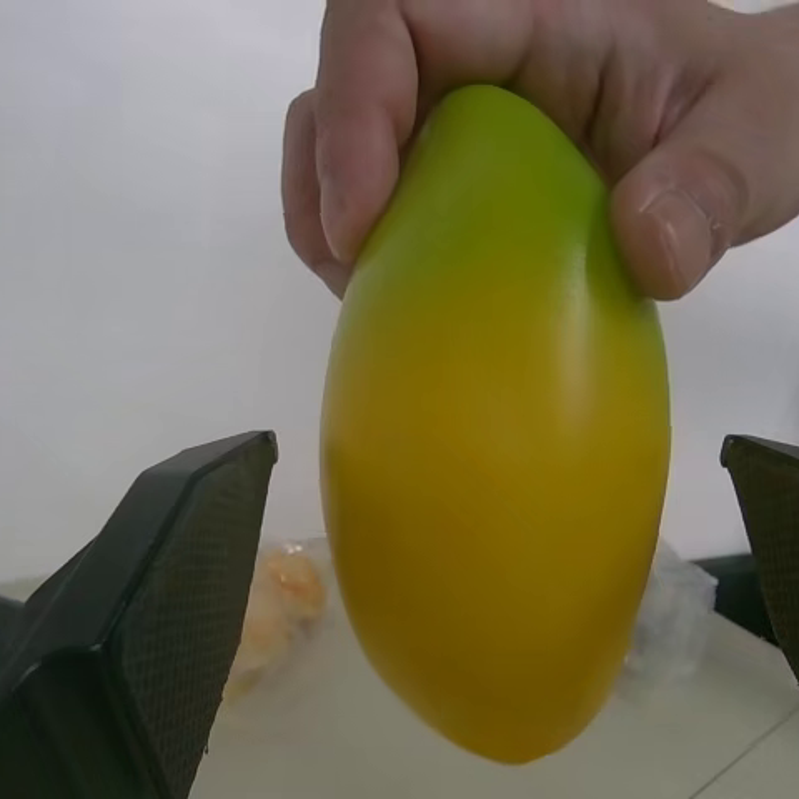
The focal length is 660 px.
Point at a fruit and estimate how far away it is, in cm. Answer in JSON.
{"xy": [493, 448], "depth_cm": 8.8}
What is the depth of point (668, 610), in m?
0.600
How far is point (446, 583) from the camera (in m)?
0.091
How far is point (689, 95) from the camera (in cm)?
12.9
